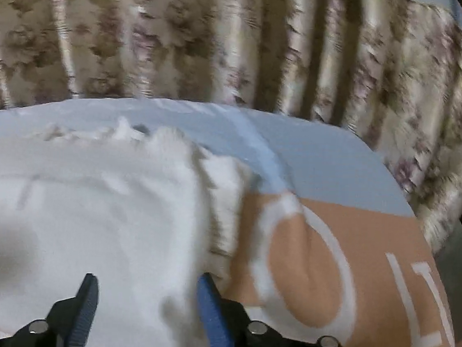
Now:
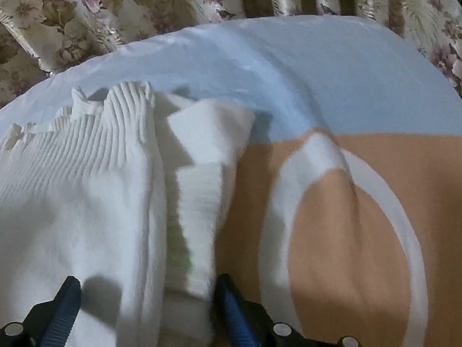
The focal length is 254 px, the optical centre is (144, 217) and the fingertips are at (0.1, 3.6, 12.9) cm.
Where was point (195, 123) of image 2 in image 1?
[221, 168]
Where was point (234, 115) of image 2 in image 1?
[244, 170]
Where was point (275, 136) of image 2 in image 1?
[263, 190]
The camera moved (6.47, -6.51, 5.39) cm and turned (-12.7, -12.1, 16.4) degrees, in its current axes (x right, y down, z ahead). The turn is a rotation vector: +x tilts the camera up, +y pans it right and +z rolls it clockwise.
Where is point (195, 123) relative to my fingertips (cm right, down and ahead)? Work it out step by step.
In image 1: (221, 168)
Lens distortion: small
Without the rotation = (221, 168) rotated by (12.7, 12.1, -16.4) degrees = (264, 66)
Parallax in x = 264 - 195 = 69 px
Pixels from centre = 264 - 144 = 120 px
Depth = (focal length * move right - pixels from centre * move ahead) / parallax = (254 * 6.47 - 120 * 5.39) / 69 = (1643.38 - 646.8) / 69 = 996.58 / 69 = 14.4 cm
Right of the camera ~ 3.1 cm
Down from the camera ~ -5.6 cm
Offset = (right, down, depth) - fingertips = (3.1, -5.6, 14.4) - (0.1, 3.6, 12.9) = (3.0, -9.2, 1.5) cm
Between the fingers? no
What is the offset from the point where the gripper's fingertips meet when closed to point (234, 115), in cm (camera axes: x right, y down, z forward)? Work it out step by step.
In image 1: (244, 170)
Lens distortion: significant, but it mostly cancels in the depth
Without the rotation = (244, 170) rotated by (12.7, 12.1, -16.4) degrees = (294, 58)
Parallax in x = 294 - 234 = 60 px
Pixels from centre = 294 - 144 = 150 px
Depth = (focal length * move right - pixels from centre * move ahead) / parallax = (254 * 6.47 - 150 * 5.39) / 60 = (1643.38 - 808.5) / 60 = 834.88 / 60 = 13.9 cm
Right of the camera ~ 5.4 cm
Down from the camera ~ -6.2 cm
Offset = (right, down, depth) - fingertips = (5.4, -6.2, 13.9) - (0.1, 3.6, 12.9) = (5.3, -9.8, 1.0) cm
Between the fingers? no
